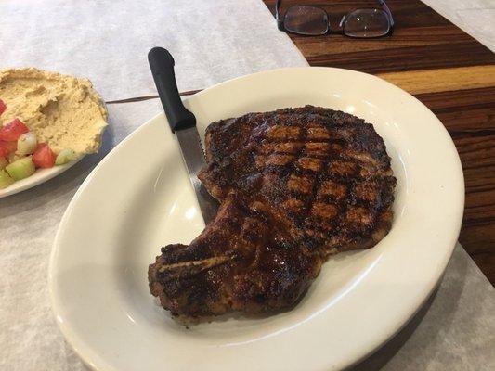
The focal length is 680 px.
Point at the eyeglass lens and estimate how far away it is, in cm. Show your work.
Location: (306, 20)
Endpoints: (284, 18), (327, 23)
Span in pixels = √((327 − 284)² + (23 − 18)²) = 43 px
Actual span ≈ 5.3 cm
Distance = focal length × actual span ÷ span in pixels = 680 × 5.3 ÷ 43 = 83.8 cm
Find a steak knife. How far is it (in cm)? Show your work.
Location: (181, 125)
Endpoints: (155, 47), (211, 220)
Span in pixels = √((211 − 155)² + (220 − 47)²) = 182 px
Actual span ≈ 16.5 cm
Distance = focal length × actual span ÷ span in pixels = 680 × 16.5 ÷ 182 = 61.6 cm
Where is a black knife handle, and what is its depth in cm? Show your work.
Location: (169, 89)
Endpoints: (154, 47), (183, 128)
Span in pixels = √((183 − 154)² + (128 − 47)²) = 86 px
Actual span ≈ 8.1 cm
Distance = focal length × actual span ÷ span in pixels = 680 × 8.1 ÷ 86 = 64.0 cm
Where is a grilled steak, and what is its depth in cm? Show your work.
Location: (277, 210)
Endpoints: (165, 308), (371, 126)
Span in pixels = √((371 − 165)² + (308 − 126)²) = 275 px
Actual span ≈ 21.3 cm
Distance = focal length × actual span ÷ span in pixels = 680 × 21.3 ÷ 275 = 52.7 cm
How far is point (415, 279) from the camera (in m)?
0.47
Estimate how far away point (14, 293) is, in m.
0.55
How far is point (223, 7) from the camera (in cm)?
91.3
